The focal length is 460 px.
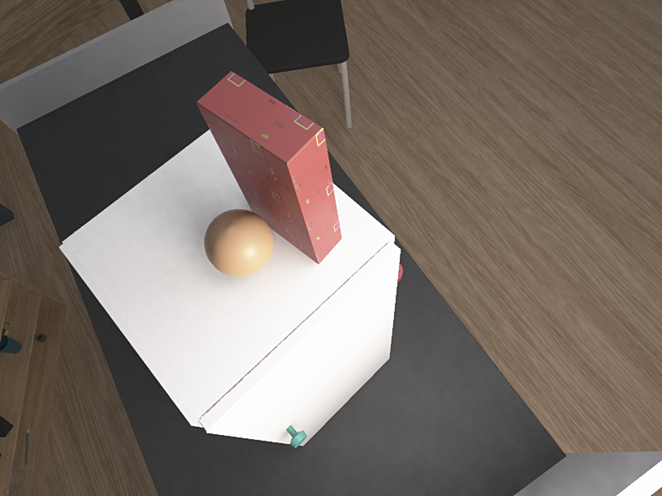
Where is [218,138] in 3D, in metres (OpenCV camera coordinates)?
(-0.091, -0.089, 0.372)

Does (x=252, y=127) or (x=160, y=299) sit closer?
(x=252, y=127)

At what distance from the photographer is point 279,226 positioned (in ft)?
1.51

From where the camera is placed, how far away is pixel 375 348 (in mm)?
773

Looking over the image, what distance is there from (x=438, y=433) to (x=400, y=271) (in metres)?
0.35

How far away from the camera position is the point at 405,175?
2200 mm

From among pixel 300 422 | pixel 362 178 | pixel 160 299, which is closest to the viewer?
pixel 160 299

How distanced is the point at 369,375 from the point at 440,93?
6.071 feet

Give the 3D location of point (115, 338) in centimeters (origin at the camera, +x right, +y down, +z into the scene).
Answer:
(-50.5, 21.2, 107.8)

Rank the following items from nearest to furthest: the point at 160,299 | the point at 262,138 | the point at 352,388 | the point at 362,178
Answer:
1. the point at 262,138
2. the point at 160,299
3. the point at 352,388
4. the point at 362,178

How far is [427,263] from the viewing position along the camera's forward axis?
6.581 ft

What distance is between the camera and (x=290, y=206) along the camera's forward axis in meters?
0.38

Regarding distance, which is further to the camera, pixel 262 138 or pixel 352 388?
pixel 352 388

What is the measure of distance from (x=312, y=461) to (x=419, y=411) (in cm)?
24.2

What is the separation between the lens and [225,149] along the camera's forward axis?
381 mm

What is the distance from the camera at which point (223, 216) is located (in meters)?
0.43

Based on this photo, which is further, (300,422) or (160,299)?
(300,422)

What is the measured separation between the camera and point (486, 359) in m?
0.98

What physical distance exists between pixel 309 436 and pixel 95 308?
1.997 feet

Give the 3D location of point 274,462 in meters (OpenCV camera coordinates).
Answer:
(-0.115, 0.437, 0.935)

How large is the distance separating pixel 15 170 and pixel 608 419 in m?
2.99

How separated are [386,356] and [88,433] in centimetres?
150.4

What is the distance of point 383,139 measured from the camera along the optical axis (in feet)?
7.54
